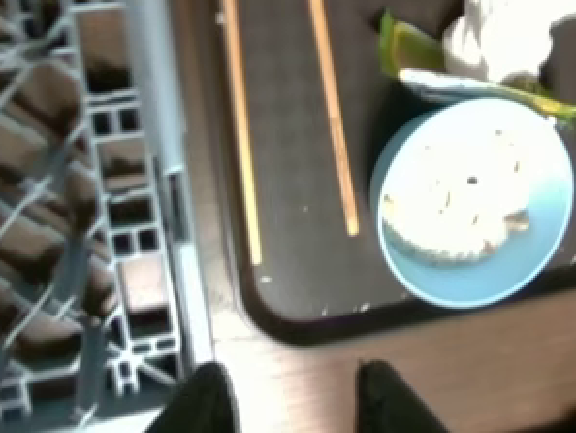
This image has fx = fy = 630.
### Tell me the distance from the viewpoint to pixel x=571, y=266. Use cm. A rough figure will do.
about 43 centimetres

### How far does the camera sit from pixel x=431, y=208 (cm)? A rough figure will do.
about 38 centimetres

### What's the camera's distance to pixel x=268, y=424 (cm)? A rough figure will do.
about 41 centimetres

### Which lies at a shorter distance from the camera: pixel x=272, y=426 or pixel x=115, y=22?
pixel x=115, y=22

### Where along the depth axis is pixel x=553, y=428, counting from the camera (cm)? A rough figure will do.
about 47 centimetres

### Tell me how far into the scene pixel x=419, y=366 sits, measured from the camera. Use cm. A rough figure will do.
about 43 centimetres

